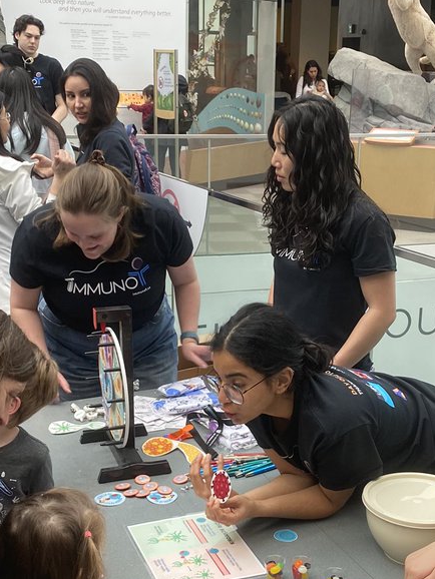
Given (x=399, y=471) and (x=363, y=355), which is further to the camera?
(x=363, y=355)

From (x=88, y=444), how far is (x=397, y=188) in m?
5.83

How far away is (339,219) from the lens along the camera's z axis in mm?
2188

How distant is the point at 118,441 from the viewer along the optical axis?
6.42 ft

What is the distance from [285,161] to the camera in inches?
88.6

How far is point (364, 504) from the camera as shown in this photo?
5.32 feet

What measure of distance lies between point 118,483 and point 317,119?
3.53 ft

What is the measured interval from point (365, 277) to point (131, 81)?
272 inches

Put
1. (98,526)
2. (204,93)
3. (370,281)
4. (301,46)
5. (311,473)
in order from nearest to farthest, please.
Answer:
(98,526)
(311,473)
(370,281)
(204,93)
(301,46)

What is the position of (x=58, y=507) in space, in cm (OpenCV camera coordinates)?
(-26, 35, 132)

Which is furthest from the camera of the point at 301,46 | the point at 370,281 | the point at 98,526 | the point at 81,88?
the point at 301,46

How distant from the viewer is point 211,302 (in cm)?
427

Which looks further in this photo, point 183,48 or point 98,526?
point 183,48

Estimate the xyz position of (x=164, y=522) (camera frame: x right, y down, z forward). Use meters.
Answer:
(-0.11, 0.48, 1.67)

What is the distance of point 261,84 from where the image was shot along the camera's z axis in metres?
8.53

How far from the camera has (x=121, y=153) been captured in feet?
11.0

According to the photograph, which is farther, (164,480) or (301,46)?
(301,46)

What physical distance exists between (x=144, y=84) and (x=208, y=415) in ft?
23.2

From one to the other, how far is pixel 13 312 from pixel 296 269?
810 millimetres

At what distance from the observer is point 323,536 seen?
63.4 inches

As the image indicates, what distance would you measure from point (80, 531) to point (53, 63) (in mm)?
4888

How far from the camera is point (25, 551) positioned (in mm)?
1288

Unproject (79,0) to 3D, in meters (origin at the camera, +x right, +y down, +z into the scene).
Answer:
(-1.35, -2.83, 8.46)
